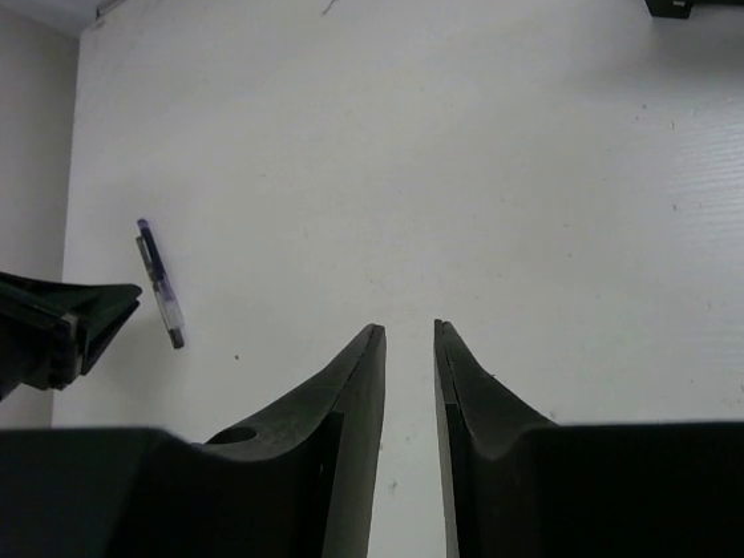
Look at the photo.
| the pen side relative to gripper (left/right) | left |
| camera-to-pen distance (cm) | 51.4 |
